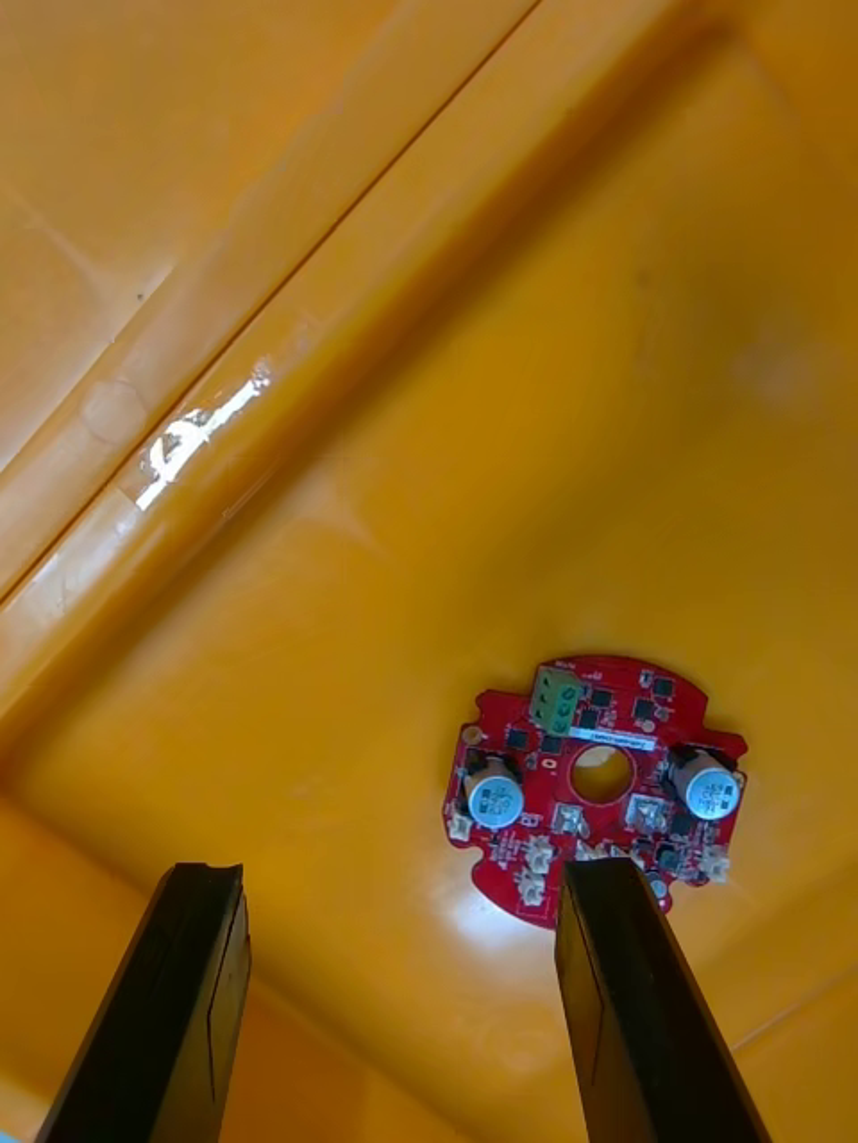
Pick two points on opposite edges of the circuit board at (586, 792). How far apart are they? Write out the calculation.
True size ≈ 9.0 cm
Opposite edges: (455, 766), (733, 821)
Size in pixels = √((733 - 455)² + (821 - 766)²) = 283 px
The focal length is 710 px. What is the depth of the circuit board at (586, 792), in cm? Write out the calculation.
Distance from the camera = focal length × true size / size in pixels = 710 × 9.0 / 283 = 22.6 cm
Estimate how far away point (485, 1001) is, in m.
0.253
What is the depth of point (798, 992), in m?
0.252
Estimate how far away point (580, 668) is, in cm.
21.3
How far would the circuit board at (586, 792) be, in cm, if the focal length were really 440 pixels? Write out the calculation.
Distance from the camera = focal length × true size / size in pixels = 440 × 9.0 / 283 = 14.0 cm
